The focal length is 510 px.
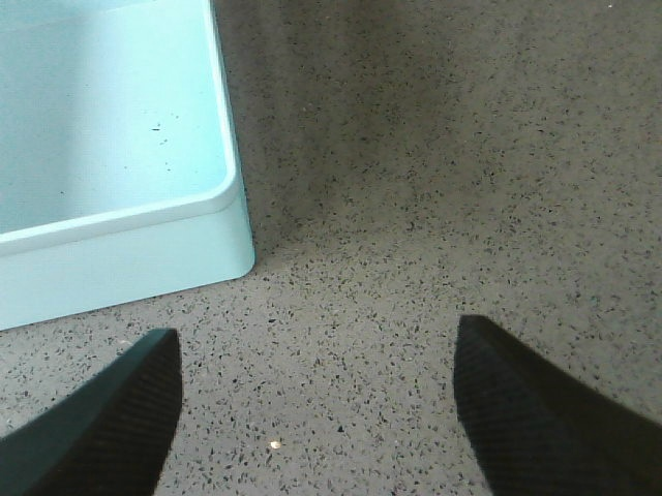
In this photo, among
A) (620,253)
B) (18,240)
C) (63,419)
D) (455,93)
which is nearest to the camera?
(63,419)

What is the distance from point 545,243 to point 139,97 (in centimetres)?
32.1

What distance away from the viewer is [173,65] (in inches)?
16.66

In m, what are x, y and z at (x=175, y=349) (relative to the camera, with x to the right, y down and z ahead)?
(-0.033, 0.027, 0.109)

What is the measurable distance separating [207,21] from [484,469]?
0.282 m

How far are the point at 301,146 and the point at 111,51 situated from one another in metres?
0.199

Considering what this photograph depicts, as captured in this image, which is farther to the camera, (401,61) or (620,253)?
(401,61)

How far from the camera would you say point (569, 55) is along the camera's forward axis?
40.7 centimetres

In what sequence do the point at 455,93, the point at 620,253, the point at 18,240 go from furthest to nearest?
the point at 455,93
the point at 620,253
the point at 18,240

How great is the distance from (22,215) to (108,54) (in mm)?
162

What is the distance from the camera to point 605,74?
0.395 meters

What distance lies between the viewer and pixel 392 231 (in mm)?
333

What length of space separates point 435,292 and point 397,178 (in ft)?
0.292

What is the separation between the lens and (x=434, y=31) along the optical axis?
16.92 inches

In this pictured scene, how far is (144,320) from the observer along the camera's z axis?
0.309m

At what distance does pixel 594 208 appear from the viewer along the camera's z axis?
332 mm

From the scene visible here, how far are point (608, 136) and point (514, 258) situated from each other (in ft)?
0.411

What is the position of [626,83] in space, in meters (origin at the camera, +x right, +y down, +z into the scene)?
(0.224, -0.108, 0.389)

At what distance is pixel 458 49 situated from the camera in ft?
1.368

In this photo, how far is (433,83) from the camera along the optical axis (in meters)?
0.399

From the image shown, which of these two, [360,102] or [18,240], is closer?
[18,240]

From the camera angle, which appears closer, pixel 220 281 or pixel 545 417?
pixel 545 417

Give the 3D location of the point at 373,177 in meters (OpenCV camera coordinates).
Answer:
(0.030, -0.034, 0.356)
